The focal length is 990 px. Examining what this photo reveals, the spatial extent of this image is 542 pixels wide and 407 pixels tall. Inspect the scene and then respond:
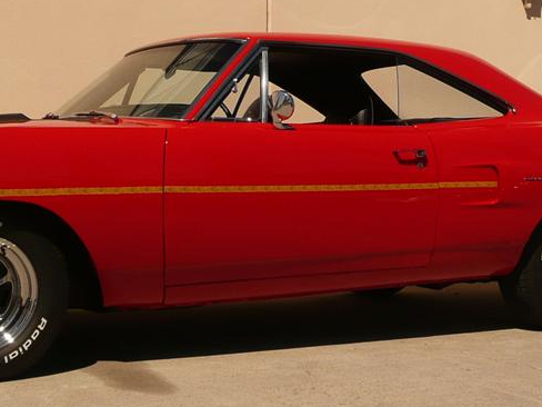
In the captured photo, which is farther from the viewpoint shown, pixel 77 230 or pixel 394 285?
pixel 394 285

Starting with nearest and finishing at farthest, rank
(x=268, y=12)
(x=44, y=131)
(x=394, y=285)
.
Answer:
(x=44, y=131) → (x=394, y=285) → (x=268, y=12)

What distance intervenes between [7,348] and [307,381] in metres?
1.14

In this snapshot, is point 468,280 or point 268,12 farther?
point 268,12

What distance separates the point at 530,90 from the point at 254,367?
2158mm

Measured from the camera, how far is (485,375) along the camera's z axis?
13.2 feet

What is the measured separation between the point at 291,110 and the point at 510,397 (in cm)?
141

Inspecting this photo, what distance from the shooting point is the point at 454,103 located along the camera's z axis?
4855 millimetres

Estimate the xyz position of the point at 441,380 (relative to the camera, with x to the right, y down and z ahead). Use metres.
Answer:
(0.66, 0.68, 3.90)

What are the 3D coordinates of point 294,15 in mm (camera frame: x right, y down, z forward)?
(181, -1433, 7458)

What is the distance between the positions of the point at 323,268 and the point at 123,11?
3.08 m

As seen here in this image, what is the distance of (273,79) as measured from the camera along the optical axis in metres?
4.74

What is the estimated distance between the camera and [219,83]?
418cm

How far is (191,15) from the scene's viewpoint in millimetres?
6920

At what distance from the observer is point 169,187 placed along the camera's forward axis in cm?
386

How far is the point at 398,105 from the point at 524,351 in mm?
1264

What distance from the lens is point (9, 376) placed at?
366 centimetres

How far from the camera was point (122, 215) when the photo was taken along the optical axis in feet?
12.4

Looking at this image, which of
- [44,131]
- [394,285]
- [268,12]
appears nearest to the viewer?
[44,131]

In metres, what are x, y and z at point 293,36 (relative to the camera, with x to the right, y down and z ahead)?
(0.11, -0.78, 4.55)

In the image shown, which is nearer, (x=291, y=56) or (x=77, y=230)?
(x=77, y=230)

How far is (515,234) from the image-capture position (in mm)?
4808

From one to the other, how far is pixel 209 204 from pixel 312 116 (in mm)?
1065
